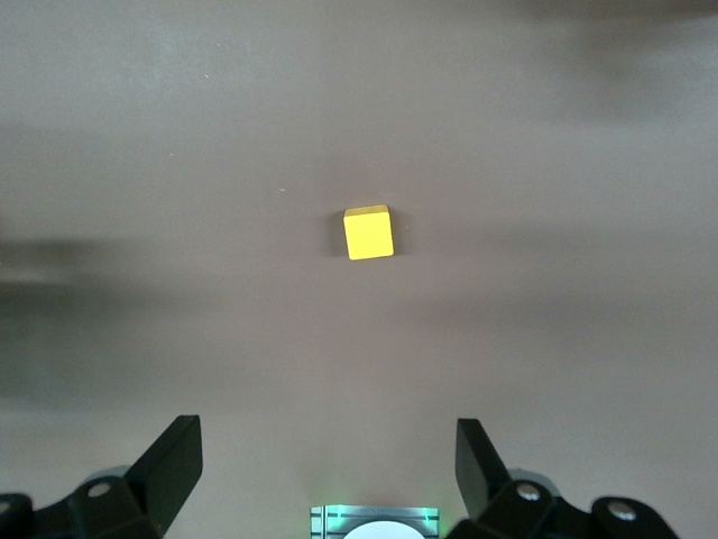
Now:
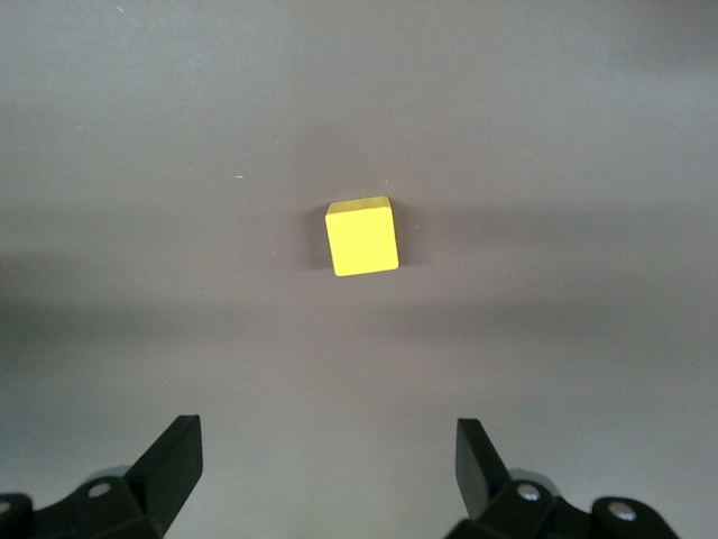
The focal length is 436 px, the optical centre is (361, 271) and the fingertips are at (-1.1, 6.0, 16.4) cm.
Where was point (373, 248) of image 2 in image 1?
[377, 241]
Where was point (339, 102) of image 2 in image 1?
[354, 140]
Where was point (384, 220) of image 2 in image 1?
[385, 221]
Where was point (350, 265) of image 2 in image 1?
[360, 252]
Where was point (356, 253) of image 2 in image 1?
[365, 244]
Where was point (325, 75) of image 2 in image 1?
[344, 121]
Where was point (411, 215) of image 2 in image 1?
[403, 218]
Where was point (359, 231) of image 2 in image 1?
[368, 229]
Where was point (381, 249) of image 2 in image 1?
[382, 242]
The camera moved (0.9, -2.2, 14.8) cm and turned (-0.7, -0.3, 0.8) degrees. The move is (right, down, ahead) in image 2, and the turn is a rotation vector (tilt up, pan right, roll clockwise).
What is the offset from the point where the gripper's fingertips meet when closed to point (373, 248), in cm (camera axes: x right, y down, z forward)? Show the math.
Match in image 1: (377, 241)
Lens distortion: small, but the point shifts too little to triangulate reliably
Depth by eye ≈ 32.6 cm
Right of the camera = (x - centre x) × depth / focal length = (373 - 361) × 32.6 / 436 = 0.9 cm
Down from the camera = (y - centre y) × depth / focal length = (248 - 271) × 32.6 / 436 = -1.7 cm
From the fingertips = (right, down, depth) - fingertips = (0.9, -1.7, 32.6) - (-1.1, 6.0, 16.4) = (2.0, -7.7, 16.2) cm
Would closing now pinch that exact spot? no
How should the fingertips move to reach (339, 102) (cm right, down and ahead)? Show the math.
Match in image 1: (354, 140)
Lens distortion: small
Without the rotation = (354, 140) rotated by (0.7, 0.3, -0.8) degrees = (354, 134)
Shift in y = 134 - 102 = 32 px
Pixels from centre = 134 - 271 = -137 px
Depth = (focal length × move down - pixels from centre × move ahead) / shift = (436 × (-2.2) - (-137) × 14.8) / 32 = (-959.2 - (-2027.6)) / 32 = 1068.4 / 32 = 33.4 cm
Right of the camera = (x - centre x) × depth / focal length = (339 - 361) × 33.4 / 436 = -1.7 cm
Down from the camera = (y - centre y) × depth / focal length = (102 - 271) × 33.4 / 436 = -12.9 cm
From the fingertips = (right, down, depth) - fingertips = (-1.7, -12.9, 33.4) - (-1.1, 6.0, 16.4) = (-0.6, -18.9, 17.0) cm
Would closing now pinch that exact spot? no
